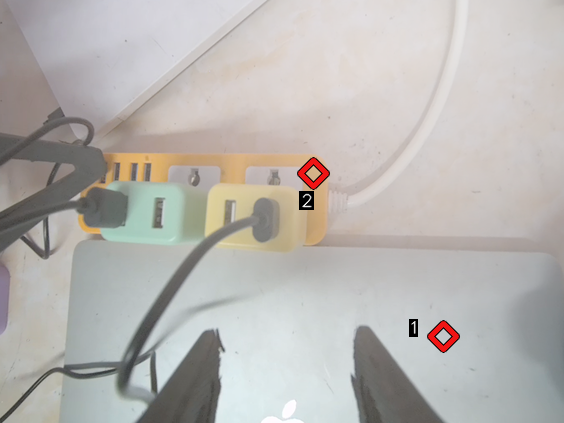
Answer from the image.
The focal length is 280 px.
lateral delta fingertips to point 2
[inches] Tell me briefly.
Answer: Should be 0.7 inches right.
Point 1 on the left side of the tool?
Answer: no
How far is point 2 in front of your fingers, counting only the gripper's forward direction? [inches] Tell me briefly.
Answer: Roughly 3.4 inches ahead of the tips.
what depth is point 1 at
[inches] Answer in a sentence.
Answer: I'd say 6.1 inches.
